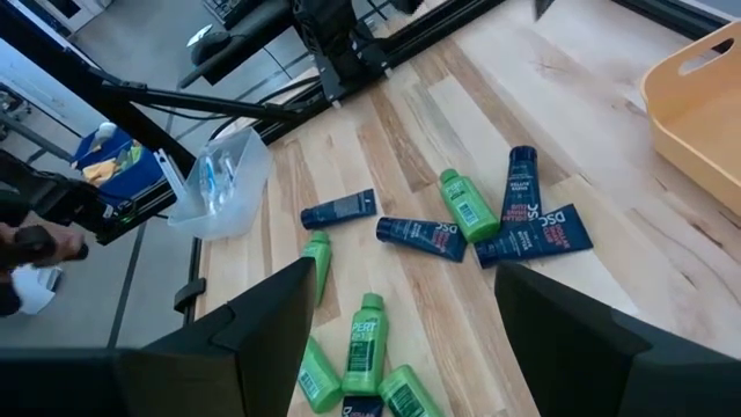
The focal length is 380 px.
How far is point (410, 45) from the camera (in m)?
0.660
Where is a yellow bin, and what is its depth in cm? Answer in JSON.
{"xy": [692, 99], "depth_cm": 35.8}
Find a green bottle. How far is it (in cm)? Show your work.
Pixel: (477, 220)
Edges: (451, 215), (481, 195)
Size in pixels = √((481 − 451)² + (215 − 195)²) = 36 px
True size ≈ 3.9 cm
Depth = focal length × true size / size in pixels = 380 × 3.9 / 36 = 41.2 cm
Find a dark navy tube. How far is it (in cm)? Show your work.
Pixel: (435, 238)
Edges: (379, 222), (466, 245)
Size in pixels = √((466 − 379)² + (245 − 222)²) = 90 px
True size ≈ 10.4 cm
Depth = focal length × true size / size in pixels = 380 × 10.4 / 90 = 43.9 cm
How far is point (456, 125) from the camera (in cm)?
52.0
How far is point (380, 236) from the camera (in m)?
0.445
